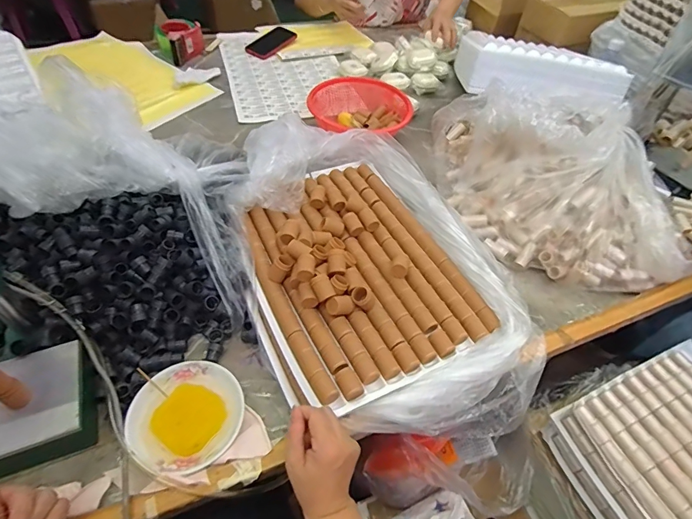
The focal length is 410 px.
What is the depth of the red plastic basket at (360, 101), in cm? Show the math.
Edges: (306, 103), (413, 108)
Real span ≈ 25.6 cm
Apparent span = √((413 − 306)² + (108 − 103)²) = 107 px
Distance = focal length × real span / apparent span = 410 × 25.6 / 107 = 98.1 cm
